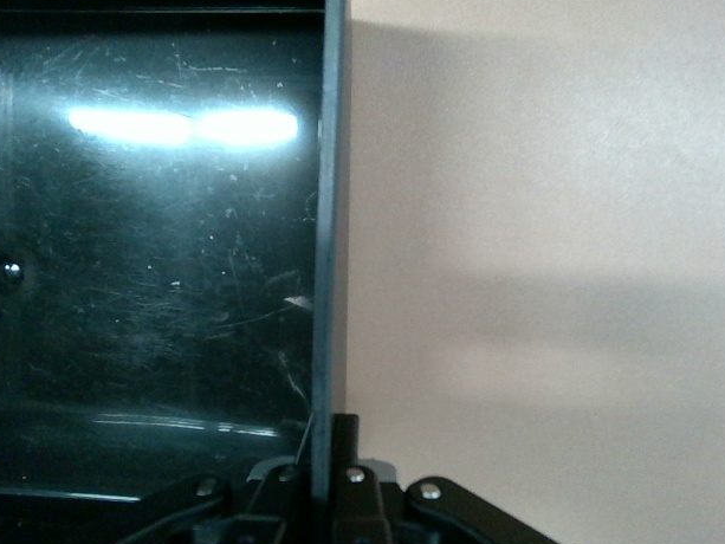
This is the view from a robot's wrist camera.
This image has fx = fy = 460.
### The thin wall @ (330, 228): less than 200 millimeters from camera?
Yes

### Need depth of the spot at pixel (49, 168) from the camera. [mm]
Approximately 204 millimeters

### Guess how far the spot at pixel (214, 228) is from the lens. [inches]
Approximately 8.0 inches

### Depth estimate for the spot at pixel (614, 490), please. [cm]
Approximately 21.3 centimeters

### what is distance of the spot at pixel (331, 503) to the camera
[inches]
Approximately 4.3 inches

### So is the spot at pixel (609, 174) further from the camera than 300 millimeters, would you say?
No

